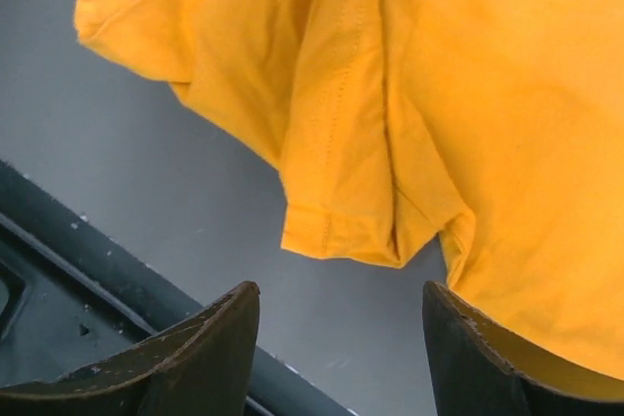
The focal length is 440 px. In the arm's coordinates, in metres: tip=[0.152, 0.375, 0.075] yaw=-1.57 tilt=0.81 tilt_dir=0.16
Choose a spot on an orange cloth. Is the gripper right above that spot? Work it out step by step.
Orange cloth: pixel (507, 105)
Going straight down, the gripper lands at: (360, 265)
Error right in the picture ≈ 0.063 m
Error up in the picture ≈ 0.071 m
Picture right, in the arm's axes = (cos(yaw), sin(yaw)) = (cos(-1.57), sin(-1.57)) = (0.001, -1.000)
Picture up, in the arm's axes = (-sin(yaw), cos(yaw)) = (1.000, 0.001)
Move = error right × picture right + error up × picture up = 0.063 × (0.001, -1.000) + 0.071 × (1.000, 0.001) = (0.071, -0.063) m
Target = tip + move = (0.152, 0.375) + (0.071, -0.063) = (0.223, 0.312) m
Distance to move = √(0.071² + (-0.063)²) = 0.095 m
Lined up (within 0.02 m)? 0.095 ≥ 0.02, so no
